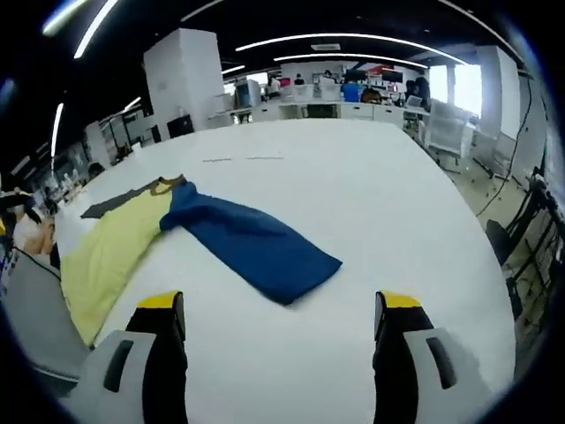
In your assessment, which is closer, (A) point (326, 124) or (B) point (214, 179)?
(B) point (214, 179)

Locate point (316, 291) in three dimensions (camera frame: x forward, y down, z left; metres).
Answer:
(0.178, 0.081, -0.039)

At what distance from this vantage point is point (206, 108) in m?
2.660

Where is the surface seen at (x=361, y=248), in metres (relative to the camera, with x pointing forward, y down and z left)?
(0.213, 0.044, -0.103)

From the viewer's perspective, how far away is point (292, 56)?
463.2 cm

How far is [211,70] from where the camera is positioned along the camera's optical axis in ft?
8.151

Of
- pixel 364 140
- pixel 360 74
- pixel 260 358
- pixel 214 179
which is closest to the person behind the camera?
pixel 260 358

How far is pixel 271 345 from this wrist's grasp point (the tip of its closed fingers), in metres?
0.068

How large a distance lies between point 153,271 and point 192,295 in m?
0.091

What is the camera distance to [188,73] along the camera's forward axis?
2088 mm

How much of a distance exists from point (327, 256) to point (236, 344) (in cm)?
13.9

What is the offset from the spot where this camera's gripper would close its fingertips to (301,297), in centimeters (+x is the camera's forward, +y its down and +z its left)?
(4.8, 3.0, -1.2)

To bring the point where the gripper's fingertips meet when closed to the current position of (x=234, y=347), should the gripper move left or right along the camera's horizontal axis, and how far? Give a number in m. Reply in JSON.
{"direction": "left", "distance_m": 0.053}

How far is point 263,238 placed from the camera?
0.251 metres

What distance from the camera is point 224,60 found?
425.3cm

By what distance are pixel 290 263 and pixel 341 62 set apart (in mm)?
6305

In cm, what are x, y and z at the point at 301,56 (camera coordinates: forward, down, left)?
(453.1, -518.3, -74.8)

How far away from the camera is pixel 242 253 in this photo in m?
0.233

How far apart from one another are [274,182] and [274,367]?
12.83 inches

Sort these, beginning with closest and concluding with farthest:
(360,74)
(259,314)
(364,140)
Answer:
(259,314) < (364,140) < (360,74)

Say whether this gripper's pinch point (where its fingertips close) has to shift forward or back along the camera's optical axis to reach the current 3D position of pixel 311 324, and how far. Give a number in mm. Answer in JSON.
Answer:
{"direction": "forward", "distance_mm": 22}

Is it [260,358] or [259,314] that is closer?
[260,358]

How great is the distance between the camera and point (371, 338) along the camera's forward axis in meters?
0.125

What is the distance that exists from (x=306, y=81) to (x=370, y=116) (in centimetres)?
424.7

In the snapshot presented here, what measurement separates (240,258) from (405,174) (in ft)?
1.255

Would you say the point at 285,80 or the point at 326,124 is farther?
the point at 285,80

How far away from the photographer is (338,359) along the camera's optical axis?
116 mm
